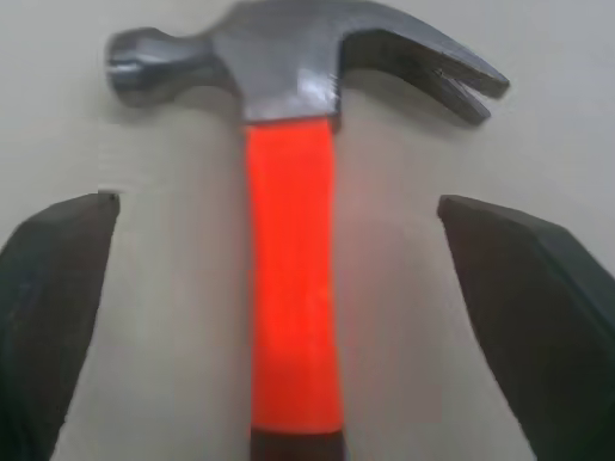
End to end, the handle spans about 6.6cm.
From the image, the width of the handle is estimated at 1.7cm.
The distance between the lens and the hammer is 11.5cm.
